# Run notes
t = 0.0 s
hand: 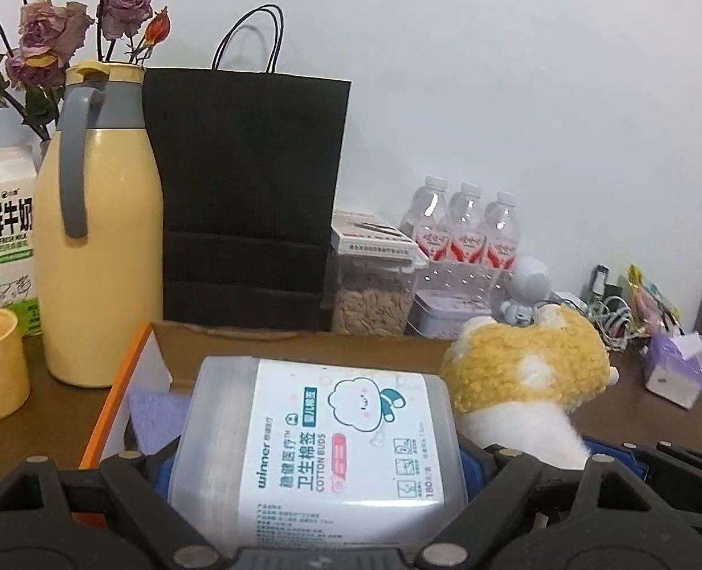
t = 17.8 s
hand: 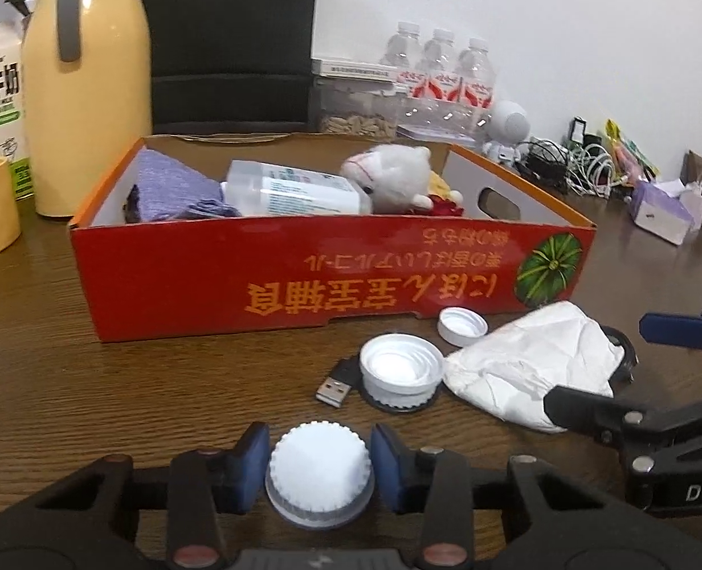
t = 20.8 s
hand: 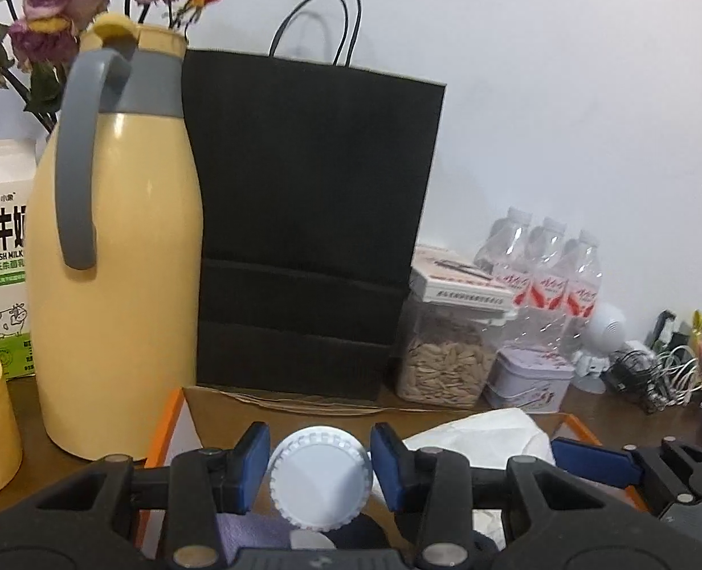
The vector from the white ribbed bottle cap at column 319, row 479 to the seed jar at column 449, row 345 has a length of 32.2 centimeters.
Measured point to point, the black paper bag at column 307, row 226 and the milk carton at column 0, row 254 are 28.9 centimeters apart.
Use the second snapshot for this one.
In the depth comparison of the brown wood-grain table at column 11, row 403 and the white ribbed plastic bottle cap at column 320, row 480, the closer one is the white ribbed plastic bottle cap.
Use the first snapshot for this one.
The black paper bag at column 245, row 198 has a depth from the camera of 48.1 centimeters.
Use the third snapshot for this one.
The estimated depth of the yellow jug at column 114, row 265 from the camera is 22.7 centimeters.
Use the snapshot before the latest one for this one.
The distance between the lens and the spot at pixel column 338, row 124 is 51.8 centimeters.
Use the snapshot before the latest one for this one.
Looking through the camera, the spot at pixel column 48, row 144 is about 31.0 centimeters away.
